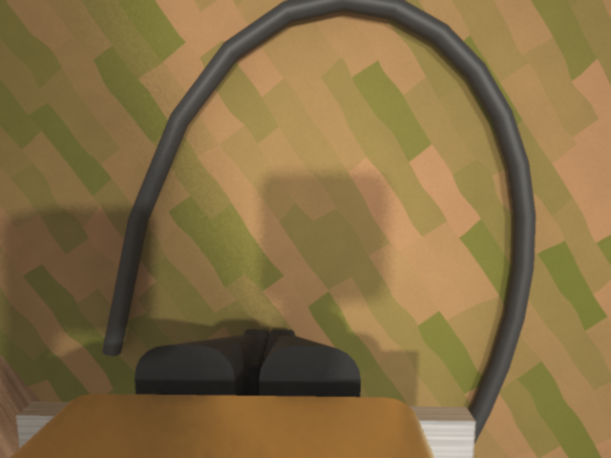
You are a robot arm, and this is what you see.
In camera coordinates, the spot at (x=499, y=418) has a depth of 13.6 centimeters.
The distance from the camera to the spot at (x=314, y=47) is 11.9 centimeters.
Going straight from the spot at (x=92, y=413) to the spot at (x=498, y=8) covers 14.2 centimeters.
The estimated depth of the spot at (x=84, y=258) from the camera is 13.1 centimeters.
From where the picture was taken, the spot at (x=392, y=386) is about 13.5 centimeters away.
From where the picture was taken, the spot at (x=92, y=413) is about 6.9 centimeters away.
